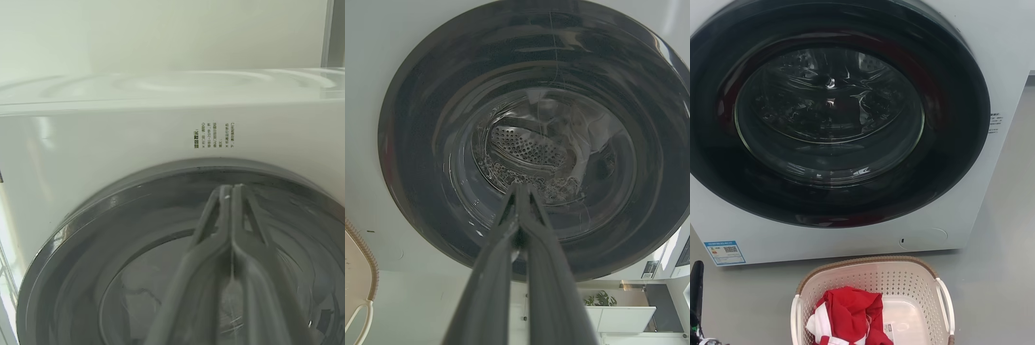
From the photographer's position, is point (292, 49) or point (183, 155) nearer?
point (183, 155)

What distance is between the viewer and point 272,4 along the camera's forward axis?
87.0 cm

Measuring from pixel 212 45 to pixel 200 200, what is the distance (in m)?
0.667

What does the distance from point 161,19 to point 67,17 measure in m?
0.239

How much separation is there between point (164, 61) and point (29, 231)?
0.652 metres

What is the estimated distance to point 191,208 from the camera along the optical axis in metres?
0.398

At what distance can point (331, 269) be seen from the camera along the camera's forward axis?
0.407 meters

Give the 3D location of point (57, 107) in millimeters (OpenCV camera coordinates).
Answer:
(-124, -71, 398)

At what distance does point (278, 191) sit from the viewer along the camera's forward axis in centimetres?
37.7

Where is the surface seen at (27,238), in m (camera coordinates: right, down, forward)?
(-0.175, 0.082, 0.443)

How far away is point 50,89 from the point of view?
533 millimetres

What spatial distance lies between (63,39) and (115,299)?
0.736 m

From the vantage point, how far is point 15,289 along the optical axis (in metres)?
0.491

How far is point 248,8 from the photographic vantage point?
87.9cm

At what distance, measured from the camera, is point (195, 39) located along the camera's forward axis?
918 mm

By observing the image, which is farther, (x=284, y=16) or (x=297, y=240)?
(x=284, y=16)

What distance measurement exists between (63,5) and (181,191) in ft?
2.450

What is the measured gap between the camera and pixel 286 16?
878 mm

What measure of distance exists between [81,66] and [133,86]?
0.513 m

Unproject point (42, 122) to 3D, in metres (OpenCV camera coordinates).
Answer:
(-0.139, -0.054, 0.394)

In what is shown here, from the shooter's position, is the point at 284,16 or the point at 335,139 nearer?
the point at 335,139
